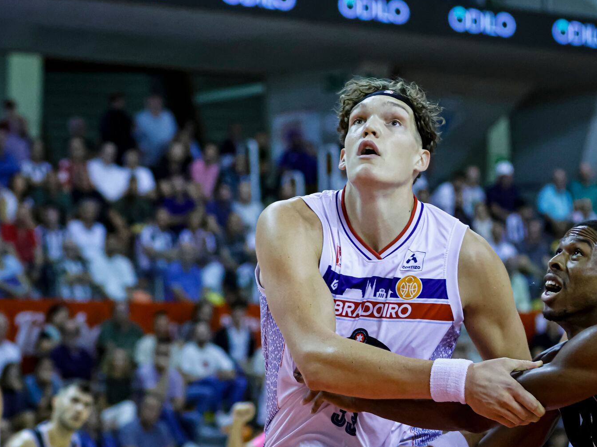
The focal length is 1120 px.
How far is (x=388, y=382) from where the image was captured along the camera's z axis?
4.00 metres

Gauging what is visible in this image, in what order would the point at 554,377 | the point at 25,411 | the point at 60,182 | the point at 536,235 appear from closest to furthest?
the point at 554,377, the point at 25,411, the point at 60,182, the point at 536,235

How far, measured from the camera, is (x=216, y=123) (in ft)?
76.2

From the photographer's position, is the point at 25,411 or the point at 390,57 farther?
the point at 390,57

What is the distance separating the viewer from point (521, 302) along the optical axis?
1588 centimetres

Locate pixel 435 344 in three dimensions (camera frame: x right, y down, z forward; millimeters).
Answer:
(546, 483, 4509)

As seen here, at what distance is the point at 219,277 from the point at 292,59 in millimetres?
6325

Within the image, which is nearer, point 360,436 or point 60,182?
point 360,436

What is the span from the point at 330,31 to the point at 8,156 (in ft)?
19.2

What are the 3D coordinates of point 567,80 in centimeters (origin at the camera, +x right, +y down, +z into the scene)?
(531, -284, 2231)

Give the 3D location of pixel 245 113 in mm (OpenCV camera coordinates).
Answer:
(-1114, -2307, 23426)

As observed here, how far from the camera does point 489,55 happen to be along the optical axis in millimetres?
20062

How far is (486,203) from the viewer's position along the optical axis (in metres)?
17.9

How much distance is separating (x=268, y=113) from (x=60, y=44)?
171 inches

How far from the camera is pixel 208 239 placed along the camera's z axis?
48.5 feet

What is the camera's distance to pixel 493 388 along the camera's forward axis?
395cm

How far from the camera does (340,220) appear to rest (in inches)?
182

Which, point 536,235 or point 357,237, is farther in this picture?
point 536,235

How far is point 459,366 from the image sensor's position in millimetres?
3980

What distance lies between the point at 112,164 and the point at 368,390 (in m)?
11.6

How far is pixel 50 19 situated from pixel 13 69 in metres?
3.20

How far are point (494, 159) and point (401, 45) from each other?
3.80 meters

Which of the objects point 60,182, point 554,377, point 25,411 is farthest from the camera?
point 60,182
